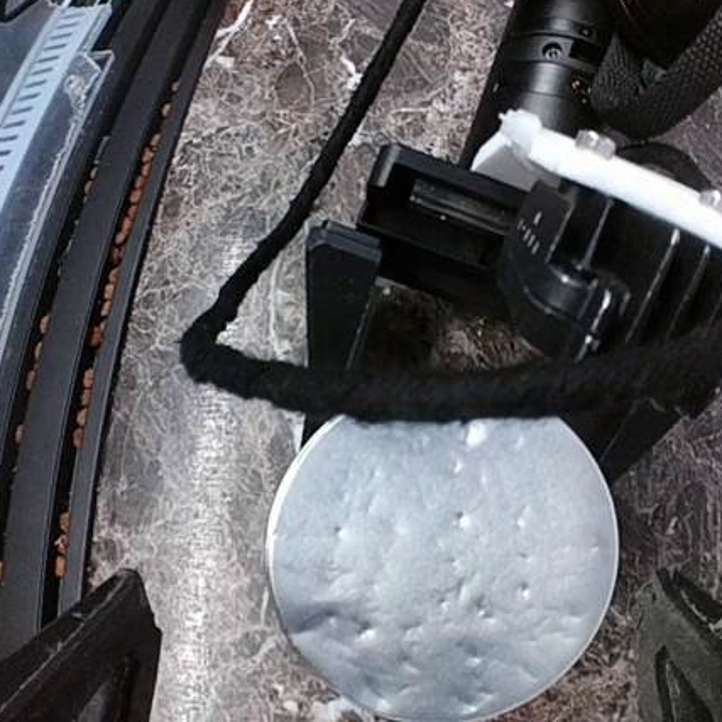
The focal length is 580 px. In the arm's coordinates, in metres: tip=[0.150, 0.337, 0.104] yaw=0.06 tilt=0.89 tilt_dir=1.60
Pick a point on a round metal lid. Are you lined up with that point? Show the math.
Round metal lid: at (445, 557)
Spot straight below the gripper: (391, 604)
Offset right in the image ≈ 0.012 m
Offset up in the image ≈ 0.010 m
Image right, in the arm's axes = (cos(yaw), sin(yaw)) = (cos(0.06), sin(0.06)) = (0.998, 0.060)
Image up, in the arm's axes = (-sin(yaw), cos(yaw)) = (-0.060, 0.998)
Move = offset right × image right + offset up × image up = 0.012 × (0.998, 0.060) + 0.010 × (-0.060, 0.998) = (0.011, 0.011) m
New position = tip + move = (0.150, 0.337) + (0.011, 0.011) = (0.161, 0.348) m
Length of the move = √(0.011² + 0.011²) = 0.016 m
Lined up (within 0.02 m)? 0.016 < 0.02, so yes
